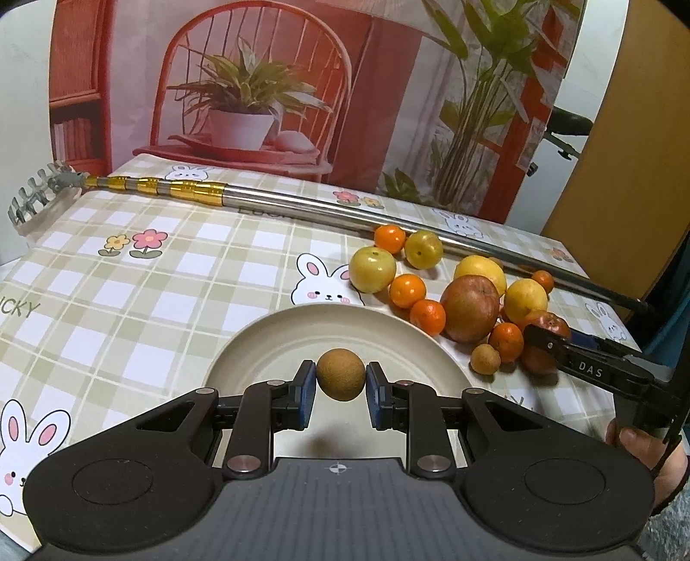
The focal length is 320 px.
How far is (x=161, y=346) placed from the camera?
213 mm

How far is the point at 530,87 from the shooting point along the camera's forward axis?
52.9cm

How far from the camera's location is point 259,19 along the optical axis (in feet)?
1.382

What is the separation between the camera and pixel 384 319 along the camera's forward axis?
0.831 feet

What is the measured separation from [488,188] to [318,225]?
53.2 centimetres

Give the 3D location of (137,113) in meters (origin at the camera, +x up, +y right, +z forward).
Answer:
(0.370, -0.416, 0.500)

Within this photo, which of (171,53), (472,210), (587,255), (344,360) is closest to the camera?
(344,360)

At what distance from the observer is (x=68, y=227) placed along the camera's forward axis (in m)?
0.280

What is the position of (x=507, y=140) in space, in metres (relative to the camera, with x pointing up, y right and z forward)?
(0.352, 0.395, 0.620)

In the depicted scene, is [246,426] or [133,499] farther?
[246,426]

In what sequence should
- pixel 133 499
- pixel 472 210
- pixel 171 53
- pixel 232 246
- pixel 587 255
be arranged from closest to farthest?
pixel 133 499 < pixel 232 246 < pixel 171 53 < pixel 587 255 < pixel 472 210

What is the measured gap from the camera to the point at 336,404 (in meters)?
0.211

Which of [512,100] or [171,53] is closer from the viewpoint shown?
[171,53]

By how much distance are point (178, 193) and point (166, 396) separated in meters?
0.275

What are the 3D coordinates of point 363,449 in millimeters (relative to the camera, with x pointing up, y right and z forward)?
(-101, 16, 191)

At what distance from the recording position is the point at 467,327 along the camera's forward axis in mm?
265

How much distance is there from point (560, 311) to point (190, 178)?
561 millimetres

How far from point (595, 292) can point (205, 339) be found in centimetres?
57.7

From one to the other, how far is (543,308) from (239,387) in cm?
29.6

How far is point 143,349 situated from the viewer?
0.677 ft

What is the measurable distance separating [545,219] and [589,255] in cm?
55.8

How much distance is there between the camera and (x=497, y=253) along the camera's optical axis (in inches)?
15.69

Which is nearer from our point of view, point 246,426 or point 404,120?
point 246,426
